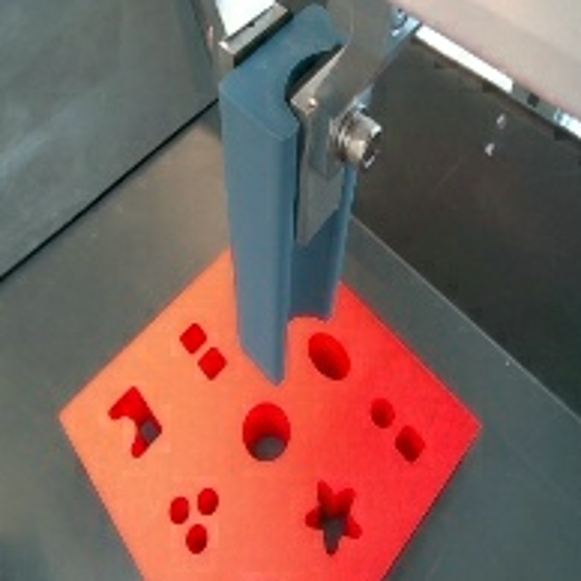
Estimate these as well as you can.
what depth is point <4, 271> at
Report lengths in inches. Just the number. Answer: 18.4
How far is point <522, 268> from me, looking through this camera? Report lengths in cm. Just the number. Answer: 38.9
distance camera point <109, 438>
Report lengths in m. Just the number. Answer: 0.347
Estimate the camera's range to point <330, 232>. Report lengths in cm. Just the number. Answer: 16.5
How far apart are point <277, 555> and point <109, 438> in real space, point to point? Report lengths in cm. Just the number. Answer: 14.2
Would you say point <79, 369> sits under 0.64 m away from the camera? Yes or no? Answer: yes
